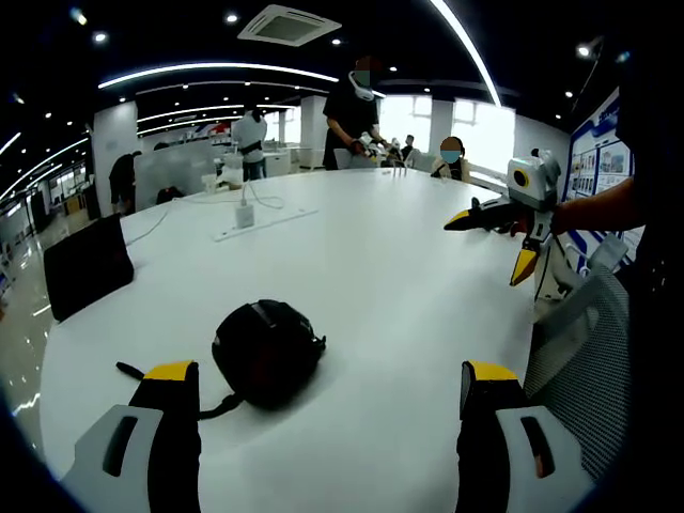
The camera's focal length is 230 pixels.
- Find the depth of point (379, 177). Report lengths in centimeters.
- 128.5 cm from the camera.
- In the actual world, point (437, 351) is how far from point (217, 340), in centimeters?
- About 23.5 cm, straight-line.
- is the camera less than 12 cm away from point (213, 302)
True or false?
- false
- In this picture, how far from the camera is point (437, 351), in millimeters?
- Looks like 235 mm.
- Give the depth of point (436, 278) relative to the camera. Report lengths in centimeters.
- Looks like 37.1 cm.
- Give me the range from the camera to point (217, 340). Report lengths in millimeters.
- Point (217, 340) sits about 152 mm away.
